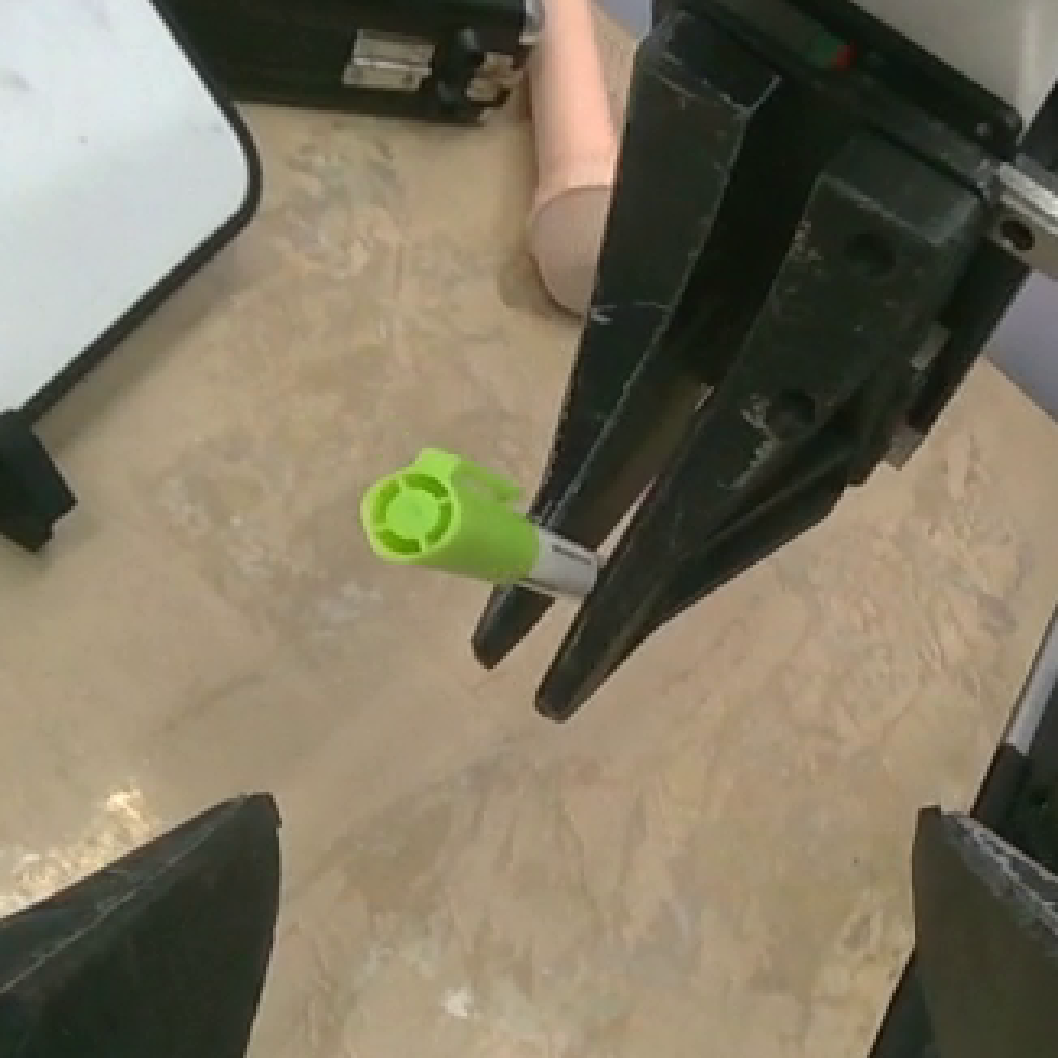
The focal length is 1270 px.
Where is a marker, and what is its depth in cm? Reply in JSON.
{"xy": [442, 511], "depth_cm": 15.1}
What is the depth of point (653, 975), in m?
0.394
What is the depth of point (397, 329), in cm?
46.5
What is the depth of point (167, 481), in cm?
39.0
